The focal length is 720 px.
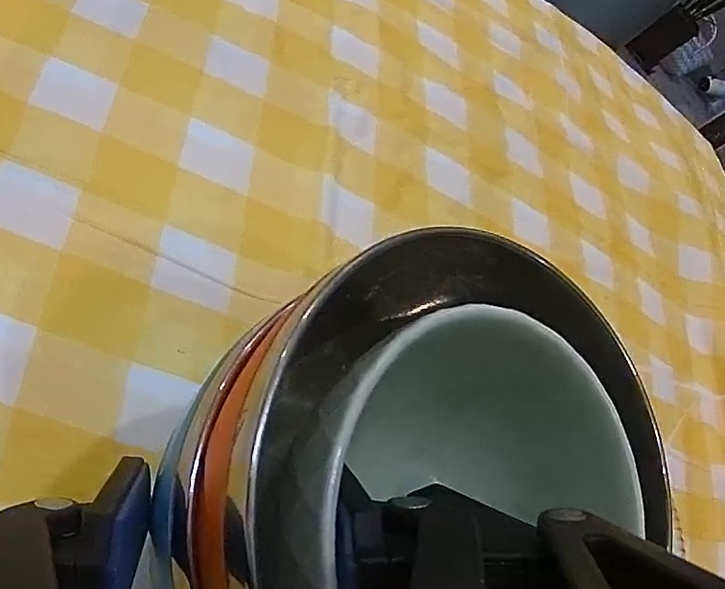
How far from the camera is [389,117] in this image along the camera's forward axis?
1.210ft

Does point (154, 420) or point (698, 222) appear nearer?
point (154, 420)

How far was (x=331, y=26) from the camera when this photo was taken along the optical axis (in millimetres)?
373

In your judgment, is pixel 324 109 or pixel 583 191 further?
pixel 583 191

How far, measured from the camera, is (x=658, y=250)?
1.682 feet

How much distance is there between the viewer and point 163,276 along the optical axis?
0.803ft

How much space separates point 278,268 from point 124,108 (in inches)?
3.47

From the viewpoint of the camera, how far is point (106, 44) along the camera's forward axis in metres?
0.27

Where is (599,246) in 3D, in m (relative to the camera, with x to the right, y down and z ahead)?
(0.157, -0.031, 0.453)

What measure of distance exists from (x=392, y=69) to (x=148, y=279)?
0.21m

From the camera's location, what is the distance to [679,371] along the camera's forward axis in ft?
1.51

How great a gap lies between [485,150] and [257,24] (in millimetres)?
153

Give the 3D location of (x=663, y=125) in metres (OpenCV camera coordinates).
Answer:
(0.290, -0.158, 0.627)

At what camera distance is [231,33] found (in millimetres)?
322

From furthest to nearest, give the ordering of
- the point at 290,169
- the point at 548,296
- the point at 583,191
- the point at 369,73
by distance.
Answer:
the point at 583,191, the point at 369,73, the point at 290,169, the point at 548,296

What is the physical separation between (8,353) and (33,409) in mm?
19

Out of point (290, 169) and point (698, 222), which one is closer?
point (290, 169)

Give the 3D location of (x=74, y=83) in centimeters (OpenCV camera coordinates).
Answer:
(-11.0, -8.3, 25.5)

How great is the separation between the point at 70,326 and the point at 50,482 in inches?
2.04

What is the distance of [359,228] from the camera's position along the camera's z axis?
317mm

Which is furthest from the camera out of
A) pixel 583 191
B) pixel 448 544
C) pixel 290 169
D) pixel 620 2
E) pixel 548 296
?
pixel 620 2

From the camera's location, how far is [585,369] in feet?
0.52

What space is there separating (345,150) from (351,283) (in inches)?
8.38
